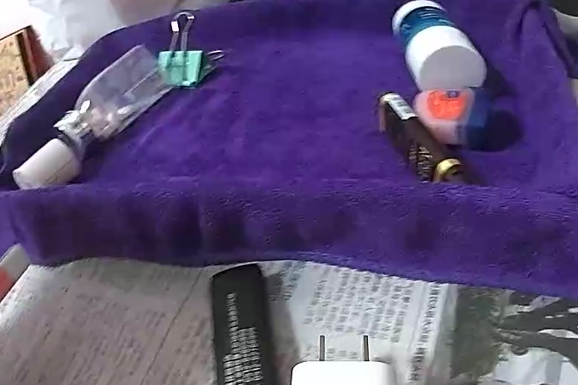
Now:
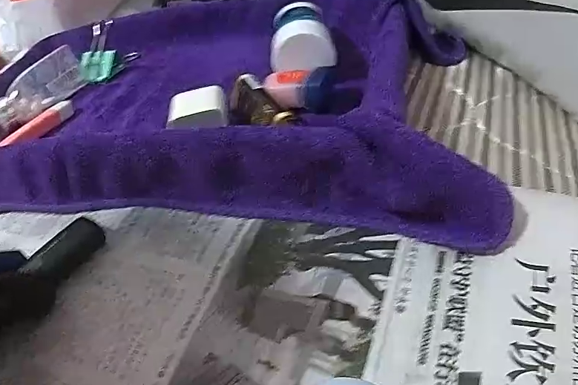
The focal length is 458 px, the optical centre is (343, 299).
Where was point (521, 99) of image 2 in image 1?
out of view
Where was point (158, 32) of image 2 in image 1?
[247, 28]
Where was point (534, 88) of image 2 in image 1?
out of view
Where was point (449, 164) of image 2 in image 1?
out of view
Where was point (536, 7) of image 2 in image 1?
out of view
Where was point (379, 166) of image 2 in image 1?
out of view
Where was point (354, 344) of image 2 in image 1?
out of view
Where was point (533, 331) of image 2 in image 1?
out of view
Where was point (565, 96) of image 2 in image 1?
out of view
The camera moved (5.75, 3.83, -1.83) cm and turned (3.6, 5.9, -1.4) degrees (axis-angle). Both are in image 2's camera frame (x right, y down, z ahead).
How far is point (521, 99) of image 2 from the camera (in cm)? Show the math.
In image 1: out of view, so can't triangulate
Depth by eye: about 24.6 cm
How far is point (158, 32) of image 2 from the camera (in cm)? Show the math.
In image 1: (247, 28)
Lens distortion: too large to triangulate
Depth by eye: about 30.7 cm
